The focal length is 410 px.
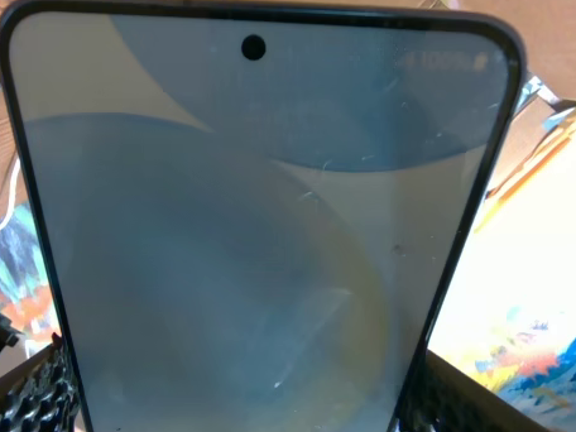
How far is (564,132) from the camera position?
3.023 feet

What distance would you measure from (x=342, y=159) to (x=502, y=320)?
1.228 meters

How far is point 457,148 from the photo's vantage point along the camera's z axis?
7.0 centimetres

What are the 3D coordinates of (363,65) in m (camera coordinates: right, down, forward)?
(0.011, -0.023, 0.064)

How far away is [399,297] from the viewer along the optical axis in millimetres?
83

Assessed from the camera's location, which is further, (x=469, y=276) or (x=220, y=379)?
(x=469, y=276)

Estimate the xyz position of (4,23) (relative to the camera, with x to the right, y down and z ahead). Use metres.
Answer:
(-0.043, -0.029, 0.058)

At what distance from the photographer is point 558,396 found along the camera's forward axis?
47.48 inches

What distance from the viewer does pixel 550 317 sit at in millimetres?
1119

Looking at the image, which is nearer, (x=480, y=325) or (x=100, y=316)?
(x=100, y=316)

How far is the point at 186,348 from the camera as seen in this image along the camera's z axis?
8.8 cm

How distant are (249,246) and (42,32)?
49 millimetres

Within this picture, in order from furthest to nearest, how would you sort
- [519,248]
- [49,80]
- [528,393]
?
[528,393]
[519,248]
[49,80]

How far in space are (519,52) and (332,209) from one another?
0.119 feet

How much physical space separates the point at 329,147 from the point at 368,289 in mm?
30

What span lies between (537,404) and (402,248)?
4.711 ft

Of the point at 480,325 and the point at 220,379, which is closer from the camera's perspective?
the point at 220,379

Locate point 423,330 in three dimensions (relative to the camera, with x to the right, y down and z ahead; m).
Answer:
(0.027, 0.023, 0.086)

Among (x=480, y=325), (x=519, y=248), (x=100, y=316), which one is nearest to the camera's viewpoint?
(x=100, y=316)

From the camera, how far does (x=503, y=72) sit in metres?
0.065

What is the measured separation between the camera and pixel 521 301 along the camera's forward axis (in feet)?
3.628

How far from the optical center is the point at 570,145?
36.73 inches

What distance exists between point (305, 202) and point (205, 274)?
24mm
